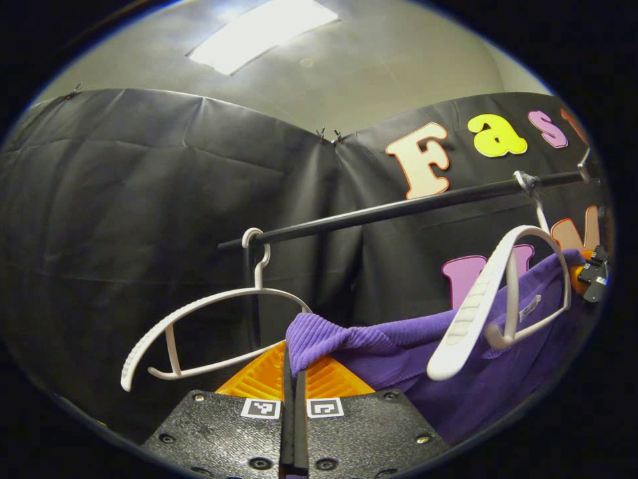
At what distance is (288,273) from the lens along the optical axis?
0.557 m

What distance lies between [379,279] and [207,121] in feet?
2.761

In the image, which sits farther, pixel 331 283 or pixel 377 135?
pixel 377 135

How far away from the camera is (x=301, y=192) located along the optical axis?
2.321 feet

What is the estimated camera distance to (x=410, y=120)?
0.731 meters

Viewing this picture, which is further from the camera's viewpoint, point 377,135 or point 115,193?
point 377,135

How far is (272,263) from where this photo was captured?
1.751 ft

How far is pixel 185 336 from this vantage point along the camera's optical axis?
1.138 feet

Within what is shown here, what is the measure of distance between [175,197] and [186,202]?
3.2 cm

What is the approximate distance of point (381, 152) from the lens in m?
0.816

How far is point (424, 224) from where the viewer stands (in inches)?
25.31

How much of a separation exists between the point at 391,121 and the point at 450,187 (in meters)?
0.476

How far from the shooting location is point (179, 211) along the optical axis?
404 millimetres

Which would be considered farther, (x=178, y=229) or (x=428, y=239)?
(x=428, y=239)

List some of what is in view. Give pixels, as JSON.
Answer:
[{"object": "purple garment", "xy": [402, 345]}, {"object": "white hanger", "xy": [491, 292]}]

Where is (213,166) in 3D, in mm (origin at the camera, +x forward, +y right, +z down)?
(496, -281, -229)

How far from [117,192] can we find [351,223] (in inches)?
19.18

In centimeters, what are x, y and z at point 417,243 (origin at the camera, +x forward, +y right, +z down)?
(65.2, 32.6, 1.3)
